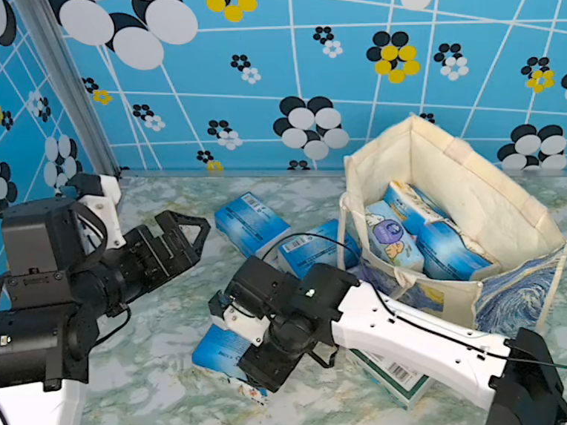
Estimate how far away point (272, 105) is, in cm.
113.1
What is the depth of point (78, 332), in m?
0.443
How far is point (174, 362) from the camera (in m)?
0.946
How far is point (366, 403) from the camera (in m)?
0.901
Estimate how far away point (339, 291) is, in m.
0.600
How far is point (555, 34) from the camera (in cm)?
101.2
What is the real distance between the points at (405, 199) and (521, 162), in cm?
42.3
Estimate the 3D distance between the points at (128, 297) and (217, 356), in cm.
25.4
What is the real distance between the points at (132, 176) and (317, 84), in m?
0.486
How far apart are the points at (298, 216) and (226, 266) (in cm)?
18.7
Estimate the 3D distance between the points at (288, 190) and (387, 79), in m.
0.321
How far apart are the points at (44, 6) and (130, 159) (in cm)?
37.1
